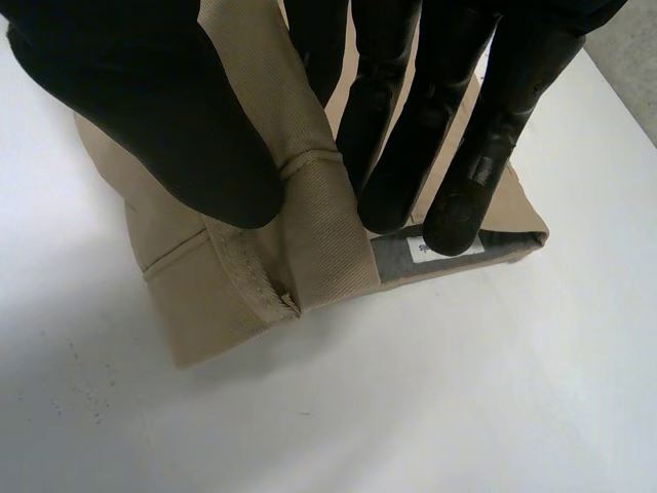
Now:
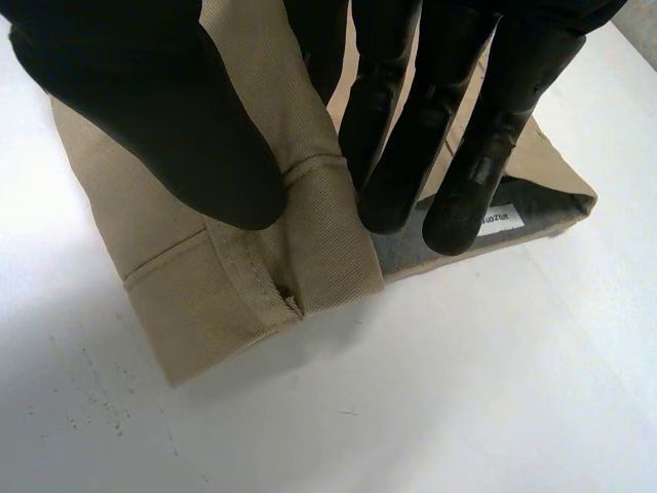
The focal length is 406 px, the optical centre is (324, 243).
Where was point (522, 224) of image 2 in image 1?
[482, 250]
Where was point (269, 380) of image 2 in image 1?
[238, 380]
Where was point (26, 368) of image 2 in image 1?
[17, 358]
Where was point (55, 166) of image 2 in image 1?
[53, 173]
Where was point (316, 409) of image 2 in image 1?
[279, 408]
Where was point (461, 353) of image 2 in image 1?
[415, 365]
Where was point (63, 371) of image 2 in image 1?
[50, 362]
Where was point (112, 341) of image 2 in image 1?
[97, 337]
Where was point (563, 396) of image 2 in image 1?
[505, 408]
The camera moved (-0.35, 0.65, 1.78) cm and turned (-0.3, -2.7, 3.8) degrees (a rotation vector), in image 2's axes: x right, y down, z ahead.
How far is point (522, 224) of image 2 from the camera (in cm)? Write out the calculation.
Same point in image 1: (482, 250)
Lens distortion: small
Corrected for the turn = (482, 250) rotated by (0.3, 2.7, -3.8) degrees = (504, 237)
Parallax in x = 504 − 522 = -18 px
Pixels from centre = 504 − 324 = 180 px
Depth = (focal length × move right − pixels from centre × move ahead) / parallax = (406 × (-0.35) − 180 × 1.78) / (-18) = (-142.1 − 320.4) / (-18) = -462.5 / (-18) = 25.7 cm
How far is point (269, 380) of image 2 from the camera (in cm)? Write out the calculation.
Same point in image 1: (238, 380)
Lens distortion: small
Corrected for the turn = (238, 380) rotated by (0.3, 2.7, -3.8) degrees = (267, 381)
Parallax in x = 267 − 269 = -2 px, too small to triangulate
Depth ≈ 15.1 cm
